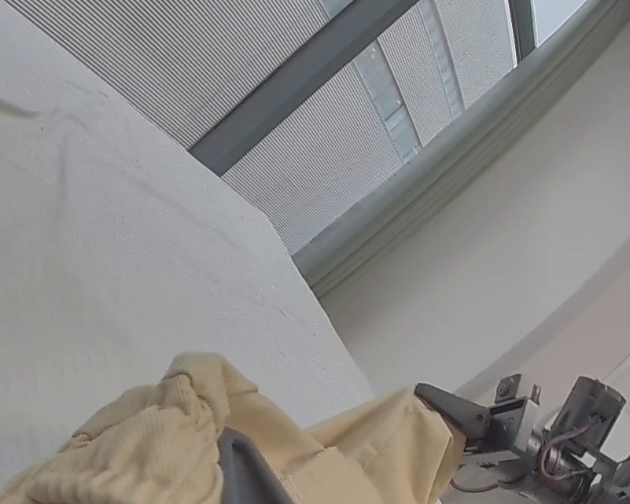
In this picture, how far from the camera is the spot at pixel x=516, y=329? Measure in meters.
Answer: 1.887 m
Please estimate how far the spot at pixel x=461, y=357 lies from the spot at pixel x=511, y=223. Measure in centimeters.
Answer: 69.6 cm
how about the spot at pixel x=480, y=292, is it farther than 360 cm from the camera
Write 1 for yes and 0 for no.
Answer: 0
